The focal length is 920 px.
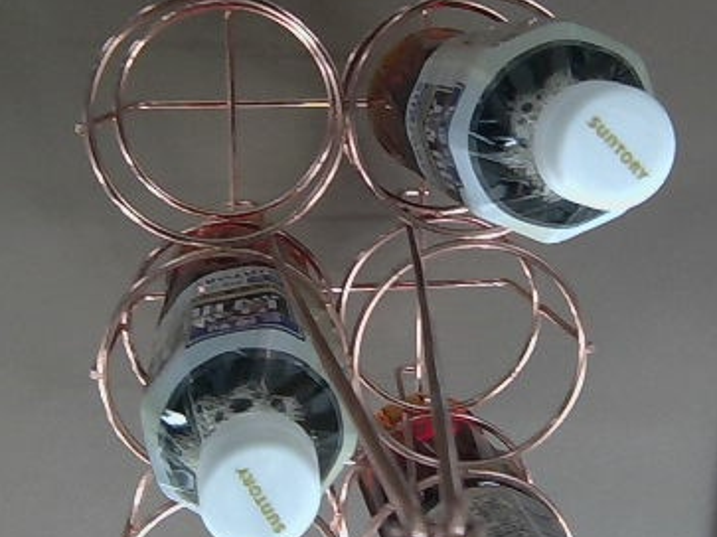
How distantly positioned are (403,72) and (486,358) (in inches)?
7.34

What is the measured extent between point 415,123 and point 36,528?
31.9 centimetres

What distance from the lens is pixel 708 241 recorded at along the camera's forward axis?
0.497m

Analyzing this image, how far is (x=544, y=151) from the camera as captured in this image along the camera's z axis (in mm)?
263

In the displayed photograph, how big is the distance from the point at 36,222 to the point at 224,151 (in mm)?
101

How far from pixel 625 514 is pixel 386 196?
0.766 feet

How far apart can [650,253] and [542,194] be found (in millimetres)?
242

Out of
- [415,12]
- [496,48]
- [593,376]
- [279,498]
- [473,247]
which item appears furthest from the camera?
[593,376]

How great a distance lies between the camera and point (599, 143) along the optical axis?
0.837 feet

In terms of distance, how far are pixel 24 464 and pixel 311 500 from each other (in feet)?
0.938

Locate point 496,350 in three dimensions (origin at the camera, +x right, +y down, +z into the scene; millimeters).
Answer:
(75, 45, 503)

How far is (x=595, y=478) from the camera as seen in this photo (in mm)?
524

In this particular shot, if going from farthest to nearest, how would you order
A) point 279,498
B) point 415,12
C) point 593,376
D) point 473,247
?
point 593,376 → point 473,247 → point 415,12 → point 279,498

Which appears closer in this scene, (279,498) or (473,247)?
(279,498)

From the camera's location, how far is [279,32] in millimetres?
455

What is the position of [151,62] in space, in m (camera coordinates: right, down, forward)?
(-0.103, -0.103, 0.454)

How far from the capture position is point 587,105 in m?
0.255

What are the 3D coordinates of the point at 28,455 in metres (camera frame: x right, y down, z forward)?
(-0.175, 0.099, 0.496)

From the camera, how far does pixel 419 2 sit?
0.448 meters

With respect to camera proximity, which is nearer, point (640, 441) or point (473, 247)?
point (473, 247)

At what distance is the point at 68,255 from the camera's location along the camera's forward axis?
47.3 cm

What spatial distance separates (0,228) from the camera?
1.533ft
